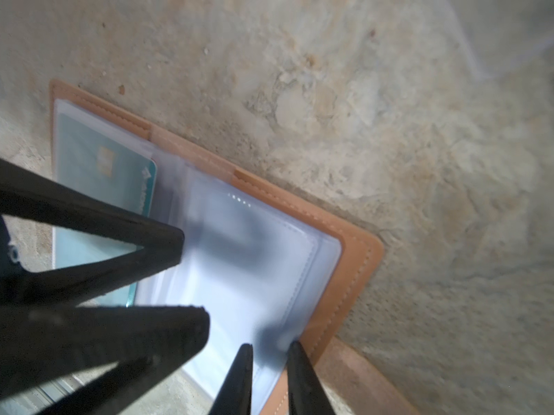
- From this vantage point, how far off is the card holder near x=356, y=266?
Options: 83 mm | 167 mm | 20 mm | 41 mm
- 83 mm
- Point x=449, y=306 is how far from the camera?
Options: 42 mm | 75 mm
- 75 mm
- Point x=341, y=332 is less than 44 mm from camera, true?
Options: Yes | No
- No
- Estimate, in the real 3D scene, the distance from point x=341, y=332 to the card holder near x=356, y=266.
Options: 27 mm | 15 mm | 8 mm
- 27 mm
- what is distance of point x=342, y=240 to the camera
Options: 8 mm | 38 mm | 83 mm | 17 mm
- 83 mm
